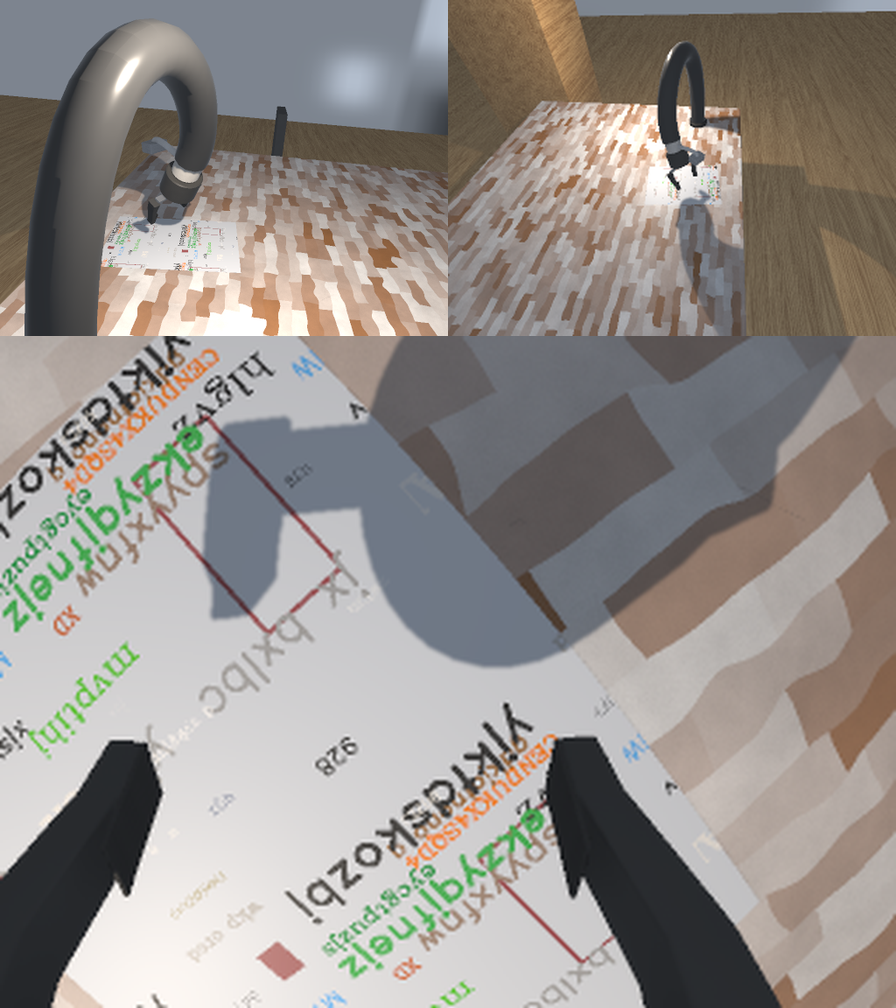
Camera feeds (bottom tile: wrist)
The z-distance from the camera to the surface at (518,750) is twenty centimetres.
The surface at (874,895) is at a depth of twenty-five centimetres.
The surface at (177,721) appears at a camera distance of eighteen centimetres.
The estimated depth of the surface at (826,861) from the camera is twenty-four centimetres.
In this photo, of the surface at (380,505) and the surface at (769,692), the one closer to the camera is the surface at (380,505).
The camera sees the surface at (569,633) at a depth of twenty centimetres.
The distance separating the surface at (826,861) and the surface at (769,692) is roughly nine centimetres.
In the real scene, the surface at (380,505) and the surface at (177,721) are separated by nine centimetres, point to point.
